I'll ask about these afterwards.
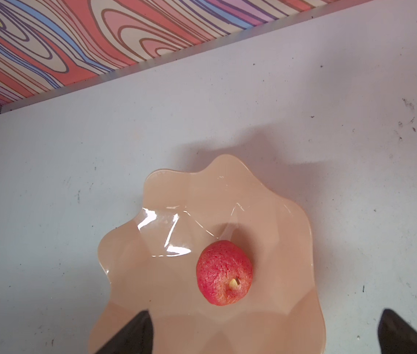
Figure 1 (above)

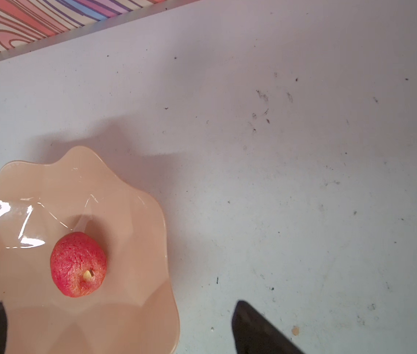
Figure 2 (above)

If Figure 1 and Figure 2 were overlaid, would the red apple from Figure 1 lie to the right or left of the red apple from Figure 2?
Right
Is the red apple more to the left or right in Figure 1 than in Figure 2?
Right
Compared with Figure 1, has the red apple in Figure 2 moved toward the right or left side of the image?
Left
